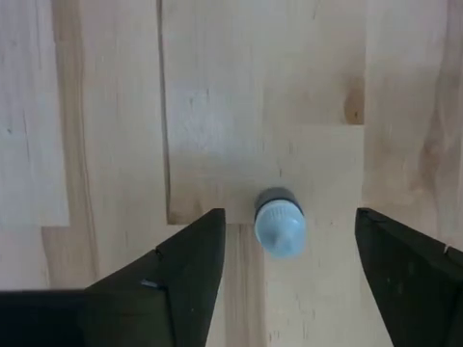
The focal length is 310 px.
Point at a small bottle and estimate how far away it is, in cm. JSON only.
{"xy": [281, 220], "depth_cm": 10.3}
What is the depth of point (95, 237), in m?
0.141
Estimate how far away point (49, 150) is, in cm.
13.6
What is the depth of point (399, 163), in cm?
13.9
